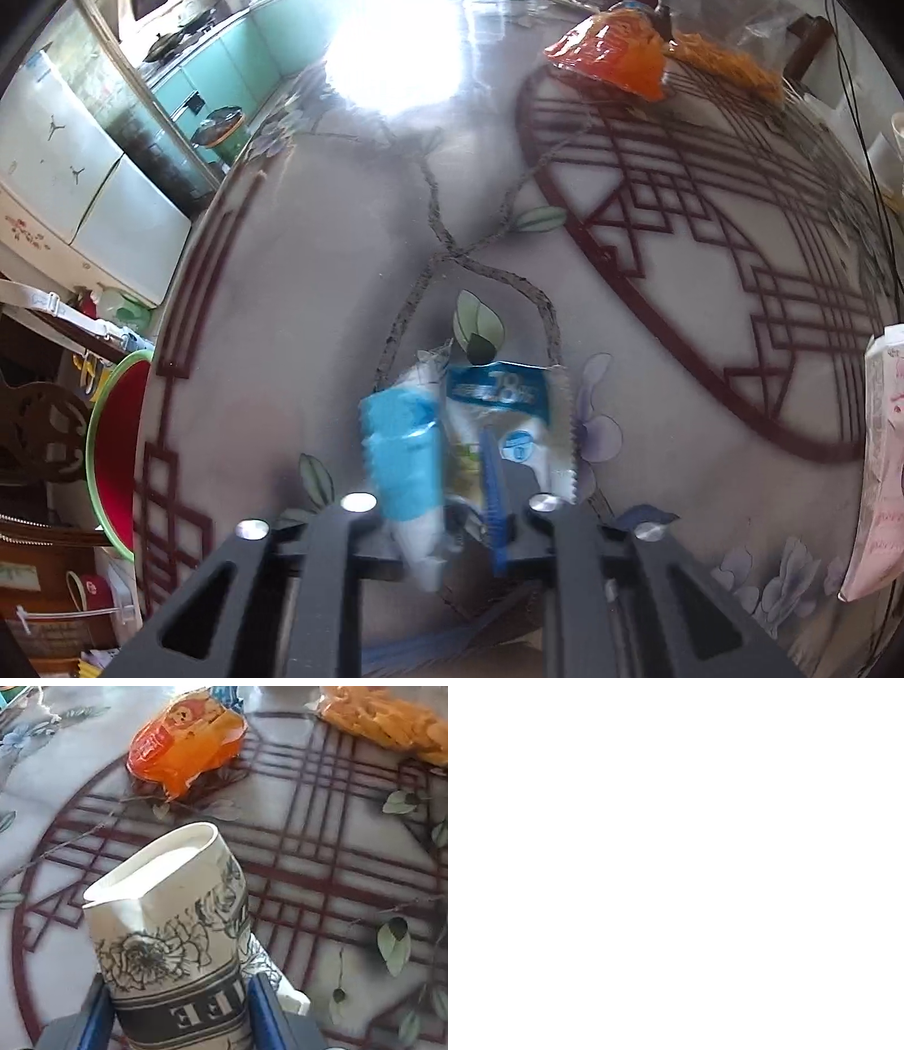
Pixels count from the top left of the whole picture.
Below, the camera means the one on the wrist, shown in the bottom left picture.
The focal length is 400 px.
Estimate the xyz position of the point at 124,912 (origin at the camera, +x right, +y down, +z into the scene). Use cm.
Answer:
(-2.6, 1.2, 10.2)

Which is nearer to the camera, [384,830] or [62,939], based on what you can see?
[62,939]

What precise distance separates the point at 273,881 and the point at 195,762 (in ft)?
0.393

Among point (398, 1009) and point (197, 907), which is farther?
point (398, 1009)

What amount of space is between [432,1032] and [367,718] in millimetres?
283

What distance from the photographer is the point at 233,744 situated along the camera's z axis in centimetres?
33.9

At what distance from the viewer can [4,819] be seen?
0.345m

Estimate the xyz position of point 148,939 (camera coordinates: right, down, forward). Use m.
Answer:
(-0.019, 0.019, 0.102)

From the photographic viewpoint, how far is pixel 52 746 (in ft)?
1.337

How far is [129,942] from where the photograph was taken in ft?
0.333

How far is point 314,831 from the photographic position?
12.19 inches

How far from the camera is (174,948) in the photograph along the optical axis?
0.103m

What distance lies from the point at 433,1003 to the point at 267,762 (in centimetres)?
24.8

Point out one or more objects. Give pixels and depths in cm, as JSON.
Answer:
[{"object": "orange snack bag", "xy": [181, 746], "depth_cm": 32.1}, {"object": "dented paper coffee cup", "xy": [179, 968], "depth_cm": 10.3}]

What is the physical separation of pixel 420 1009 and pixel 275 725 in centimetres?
30.2

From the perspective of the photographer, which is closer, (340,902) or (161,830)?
(340,902)

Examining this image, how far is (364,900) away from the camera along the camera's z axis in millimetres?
272

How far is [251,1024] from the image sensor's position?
0.359ft
